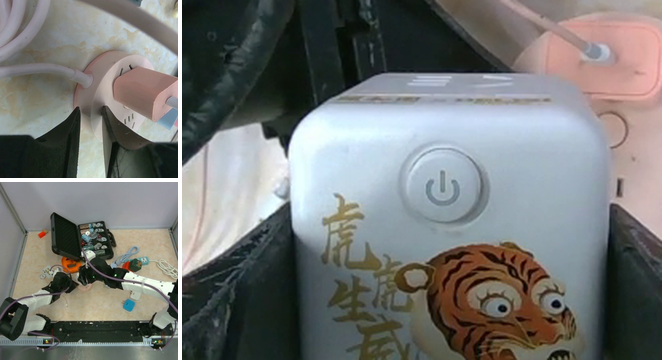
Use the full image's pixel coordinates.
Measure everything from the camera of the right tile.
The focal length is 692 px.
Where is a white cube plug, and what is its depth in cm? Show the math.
Pixel: (447, 166)
Endpoints: (297, 241), (607, 241)
Apparent span = 607 - 297 = 310 px
Actual span ≈ 5.3 cm
Distance from the camera = focal length · actual span / apparent span = 692 · 5.3 / 310 = 11.8 cm
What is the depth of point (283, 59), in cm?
21.3
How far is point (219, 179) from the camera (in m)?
0.36
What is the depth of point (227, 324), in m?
0.09
